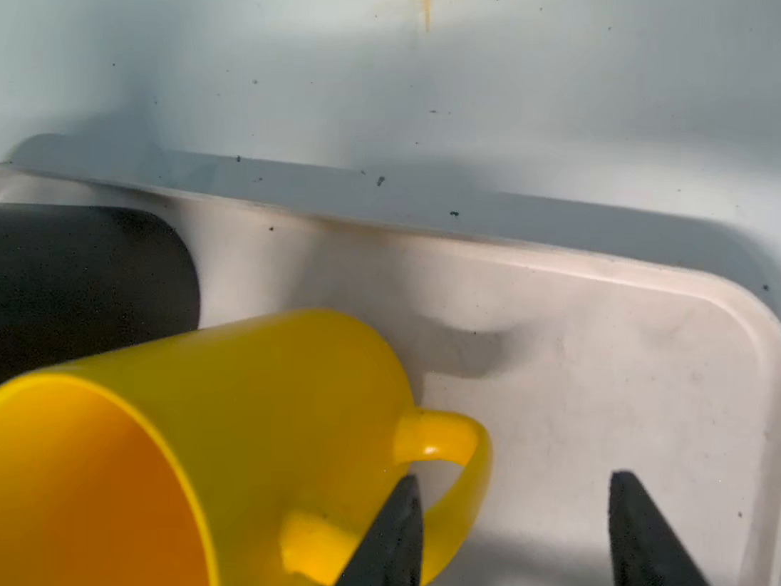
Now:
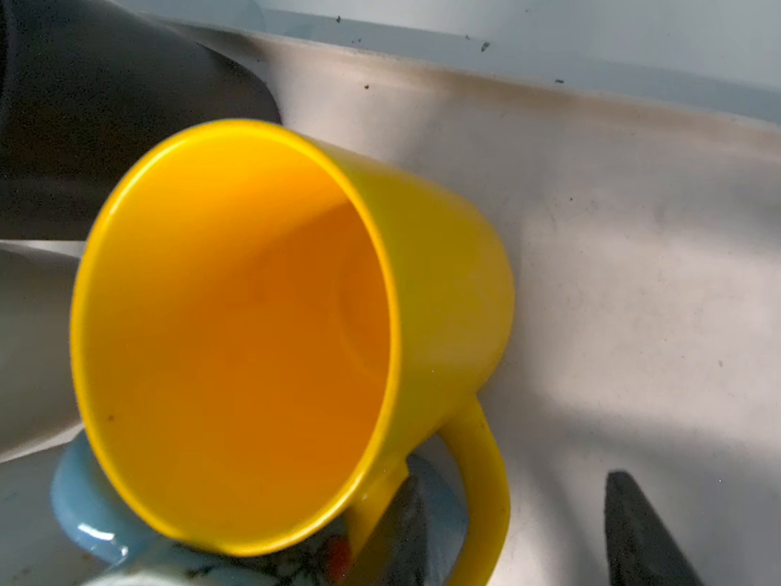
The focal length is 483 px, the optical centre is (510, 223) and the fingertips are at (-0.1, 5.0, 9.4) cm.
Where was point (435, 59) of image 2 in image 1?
[326, 208]
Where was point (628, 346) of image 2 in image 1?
[542, 474]
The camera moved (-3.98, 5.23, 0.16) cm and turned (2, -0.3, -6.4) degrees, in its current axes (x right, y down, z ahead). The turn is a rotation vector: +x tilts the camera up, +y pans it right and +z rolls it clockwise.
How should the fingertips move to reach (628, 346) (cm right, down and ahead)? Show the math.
Same point in image 1: (542, 474)
Lens distortion: small
Without the rotation = (542, 474) rotated by (-2, 0.3, 6.4) degrees = (515, 498)
Disparity in y = 498 − 346 = 152 px
Pixels from centre = 498 − 223 = 275 px
Depth = (focal length × move down − pixels from centre × move ahead) / disparity = (483 × 5.23 − 275 × 0.16) / 152 = (2526.09 − 44) / 152 = 2482.09 / 152 = 16.3 cm
Right of the camera ≈ 4.0 cm
Down from the camera ≈ 3.9 cm
Offset = (right, down, depth) − fingertips = (4.0, 3.9, 16.3) − (-0.1, 5.0, 9.4) = (4.1, -1.1, 6.9) cm
Between the fingers? no
